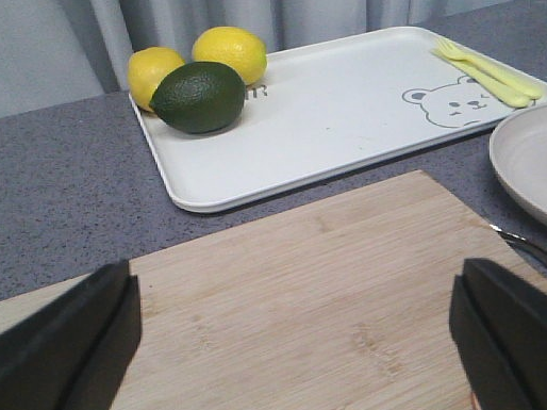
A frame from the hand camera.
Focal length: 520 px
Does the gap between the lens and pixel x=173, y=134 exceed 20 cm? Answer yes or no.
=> Yes.
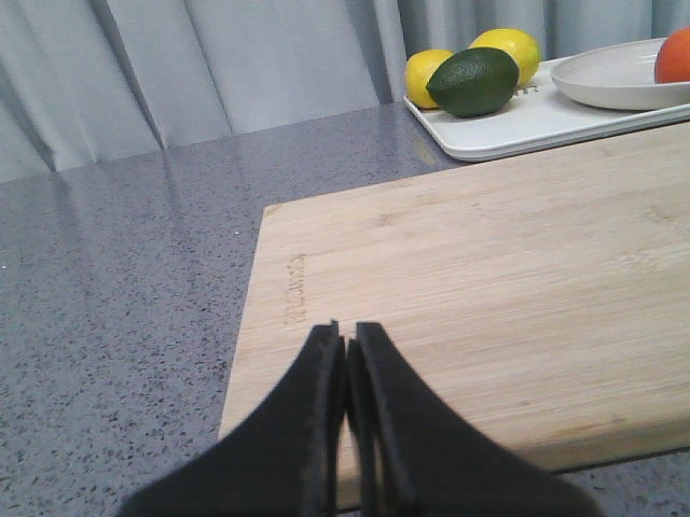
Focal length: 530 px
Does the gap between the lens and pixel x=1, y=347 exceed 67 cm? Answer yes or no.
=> No.
